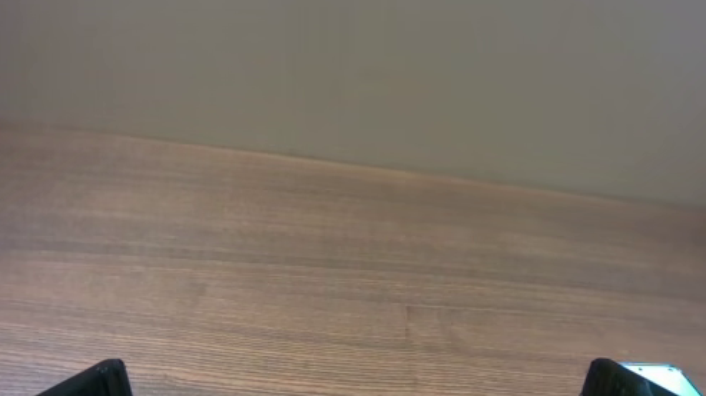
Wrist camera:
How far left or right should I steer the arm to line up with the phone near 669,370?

Estimate: 9.4 in right.

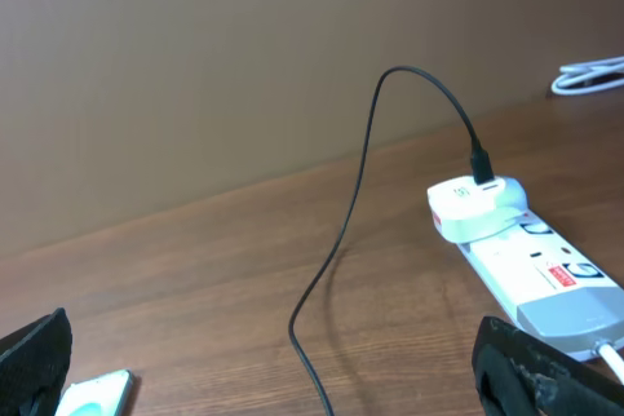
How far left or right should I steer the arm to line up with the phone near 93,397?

Estimate: 6.0 in left.

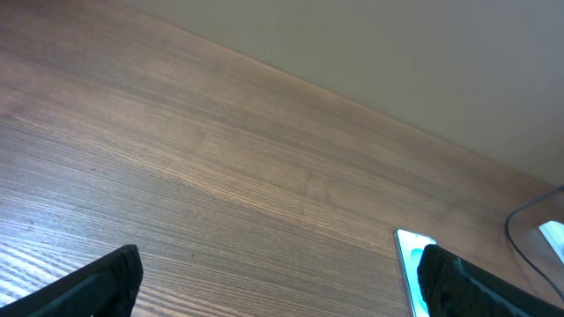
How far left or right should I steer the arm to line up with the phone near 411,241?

Estimate: 7.3 in right.

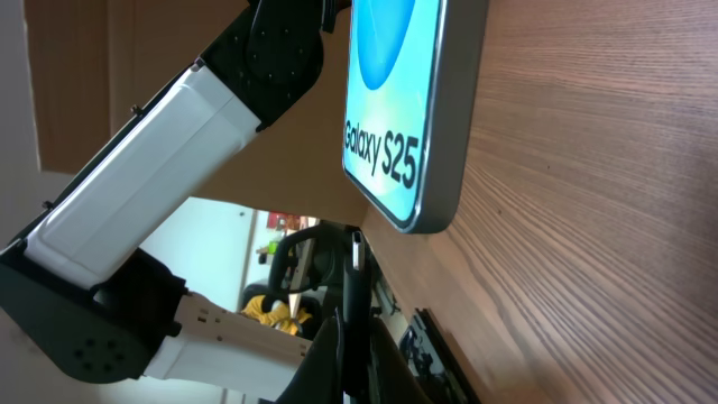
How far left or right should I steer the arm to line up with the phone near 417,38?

Estimate: 0.4 in right.

